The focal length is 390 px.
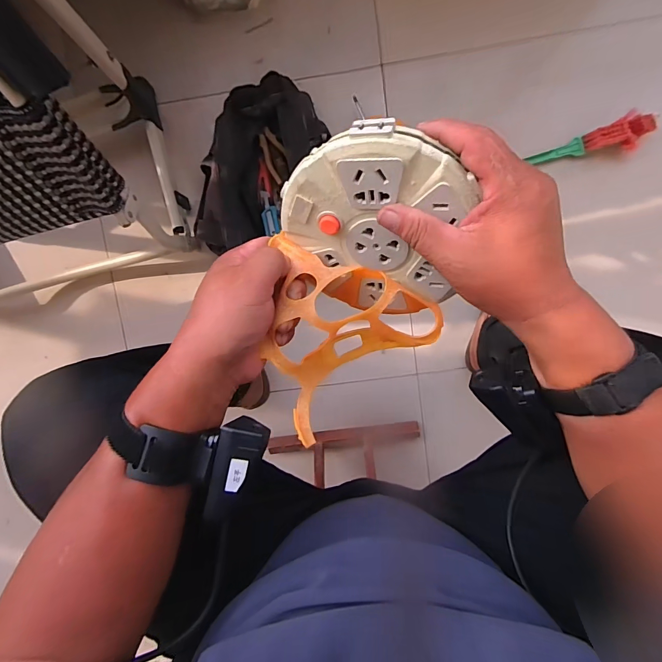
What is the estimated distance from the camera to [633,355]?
0.241 metres

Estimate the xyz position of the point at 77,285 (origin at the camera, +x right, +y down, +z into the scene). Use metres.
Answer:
(-0.537, -0.097, 0.815)

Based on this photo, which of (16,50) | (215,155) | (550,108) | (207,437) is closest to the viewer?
(207,437)

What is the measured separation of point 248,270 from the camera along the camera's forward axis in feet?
0.877

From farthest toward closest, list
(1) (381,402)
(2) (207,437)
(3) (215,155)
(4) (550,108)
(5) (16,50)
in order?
(4) (550,108) → (1) (381,402) → (3) (215,155) → (5) (16,50) → (2) (207,437)

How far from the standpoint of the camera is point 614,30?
78.8cm

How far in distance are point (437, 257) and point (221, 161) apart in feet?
1.768

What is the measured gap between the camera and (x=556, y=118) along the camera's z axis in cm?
91.5

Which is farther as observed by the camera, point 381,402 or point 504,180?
point 381,402

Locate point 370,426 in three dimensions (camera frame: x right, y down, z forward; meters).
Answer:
(0.081, 0.197, 0.796)

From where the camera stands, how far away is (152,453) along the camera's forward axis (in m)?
0.259

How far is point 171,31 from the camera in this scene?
2.332 ft

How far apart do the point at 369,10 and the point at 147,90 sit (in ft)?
1.401

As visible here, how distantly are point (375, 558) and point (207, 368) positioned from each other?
196 mm

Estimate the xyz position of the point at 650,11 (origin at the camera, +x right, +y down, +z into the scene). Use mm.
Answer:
(620, -620, 748)

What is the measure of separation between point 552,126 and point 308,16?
24.36 inches

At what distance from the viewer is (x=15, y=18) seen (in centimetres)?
34.5

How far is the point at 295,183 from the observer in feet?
0.906

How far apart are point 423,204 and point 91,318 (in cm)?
81.0

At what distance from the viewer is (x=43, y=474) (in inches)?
13.60

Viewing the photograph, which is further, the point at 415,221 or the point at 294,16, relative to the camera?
the point at 294,16

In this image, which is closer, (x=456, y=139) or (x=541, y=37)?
(x=456, y=139)

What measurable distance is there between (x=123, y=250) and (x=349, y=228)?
680 millimetres
